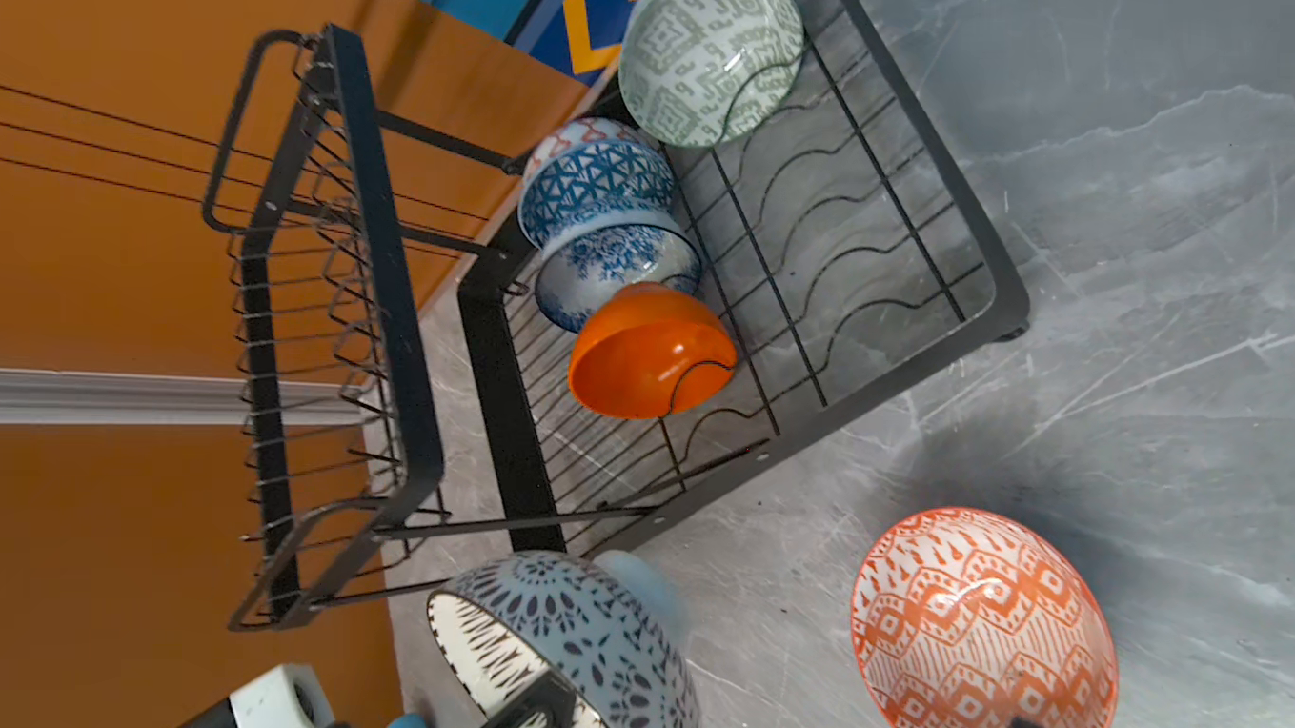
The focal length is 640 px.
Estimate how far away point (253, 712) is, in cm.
24.2
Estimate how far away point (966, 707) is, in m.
0.33
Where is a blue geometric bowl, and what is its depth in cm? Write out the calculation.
Location: (608, 175)
Endpoints: (518, 209), (667, 164)
Apparent size = √((667 - 518)² + (209 - 164)²) = 156 px
Actual size ≈ 10.9 cm
Depth = focal length × actual size / apparent size = 640 × 10.9 / 156 = 44.7 cm
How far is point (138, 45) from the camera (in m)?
0.47
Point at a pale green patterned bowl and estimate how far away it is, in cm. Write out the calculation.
Location: (710, 64)
Endpoints: (641, 3), (778, 105)
Apparent size = √((778 - 641)² + (105 - 3)²) = 171 px
Actual size ≈ 11.2 cm
Depth = focal length × actual size / apparent size = 640 × 11.2 / 171 = 41.9 cm
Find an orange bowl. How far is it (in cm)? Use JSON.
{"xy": [653, 362], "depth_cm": 44.3}
